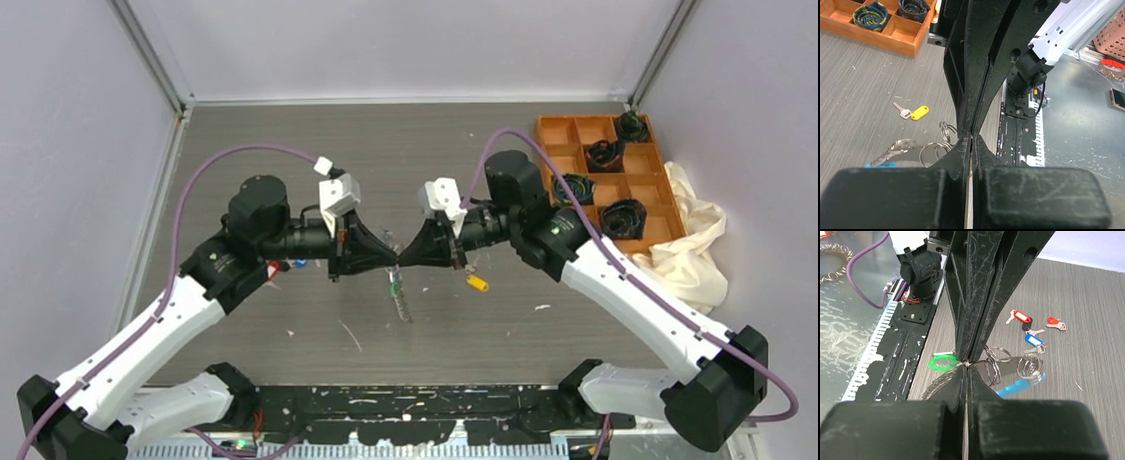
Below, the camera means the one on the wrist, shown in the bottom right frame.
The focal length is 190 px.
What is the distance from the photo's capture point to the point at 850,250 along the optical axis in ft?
1.899

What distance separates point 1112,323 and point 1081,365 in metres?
0.179

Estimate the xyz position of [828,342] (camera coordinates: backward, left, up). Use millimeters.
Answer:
(-438, 335, 11)

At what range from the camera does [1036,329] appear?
0.494m

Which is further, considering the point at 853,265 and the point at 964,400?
the point at 853,265

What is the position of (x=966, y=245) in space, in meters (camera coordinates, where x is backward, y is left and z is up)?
(-0.129, 0.002, 0.071)

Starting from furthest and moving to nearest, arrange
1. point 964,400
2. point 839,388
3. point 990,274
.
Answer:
point 839,388, point 990,274, point 964,400

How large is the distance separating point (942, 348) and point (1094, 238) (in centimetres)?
60.5

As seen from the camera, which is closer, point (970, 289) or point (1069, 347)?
point (970, 289)

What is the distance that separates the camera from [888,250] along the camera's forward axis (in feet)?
1.951

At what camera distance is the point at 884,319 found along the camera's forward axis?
0.477 meters

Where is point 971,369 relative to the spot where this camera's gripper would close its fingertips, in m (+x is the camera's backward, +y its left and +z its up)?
(0.015, -0.003, 0.002)

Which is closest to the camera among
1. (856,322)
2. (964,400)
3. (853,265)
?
(964,400)

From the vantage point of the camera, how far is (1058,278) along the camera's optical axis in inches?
23.07

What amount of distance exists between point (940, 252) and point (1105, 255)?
73.0 cm

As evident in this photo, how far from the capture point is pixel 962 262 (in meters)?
0.136

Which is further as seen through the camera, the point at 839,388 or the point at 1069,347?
the point at 1069,347

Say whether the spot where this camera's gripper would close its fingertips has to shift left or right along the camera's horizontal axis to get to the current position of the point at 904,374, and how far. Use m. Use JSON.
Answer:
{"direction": "left", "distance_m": 0.144}

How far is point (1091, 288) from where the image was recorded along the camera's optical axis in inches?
22.68

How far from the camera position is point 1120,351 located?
0.477 m

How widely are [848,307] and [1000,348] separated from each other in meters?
0.410

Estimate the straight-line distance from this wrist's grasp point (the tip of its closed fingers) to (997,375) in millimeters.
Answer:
28

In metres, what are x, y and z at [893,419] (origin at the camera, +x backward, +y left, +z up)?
(-0.033, 0.013, -0.013)

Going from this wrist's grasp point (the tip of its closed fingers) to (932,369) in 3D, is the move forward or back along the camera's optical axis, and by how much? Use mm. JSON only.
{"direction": "forward", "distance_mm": 275}

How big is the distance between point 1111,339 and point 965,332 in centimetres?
53.0

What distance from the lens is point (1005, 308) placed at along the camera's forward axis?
20.42 inches

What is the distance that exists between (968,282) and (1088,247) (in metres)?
0.716
